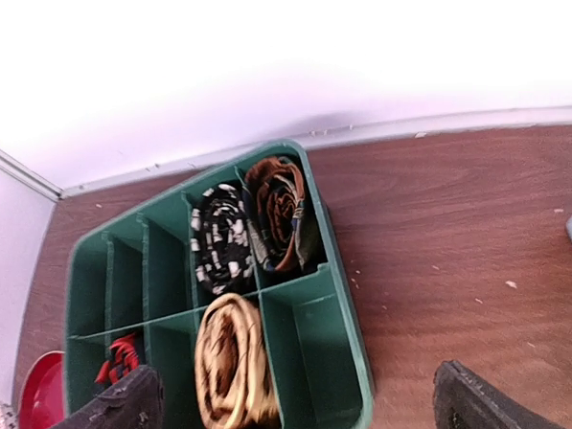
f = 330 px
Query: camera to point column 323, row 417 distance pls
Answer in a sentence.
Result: In this image, the depth of point column 323, row 417 is roughly 23.4 cm.
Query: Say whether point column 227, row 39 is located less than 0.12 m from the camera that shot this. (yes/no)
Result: no
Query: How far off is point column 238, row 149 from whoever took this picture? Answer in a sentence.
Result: Point column 238, row 149 is at a depth of 42.7 cm.
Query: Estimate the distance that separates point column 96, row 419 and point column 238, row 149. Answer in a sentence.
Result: From point column 96, row 419 to point column 238, row 149 it is 39.3 cm.
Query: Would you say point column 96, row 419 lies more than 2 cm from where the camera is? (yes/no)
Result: yes
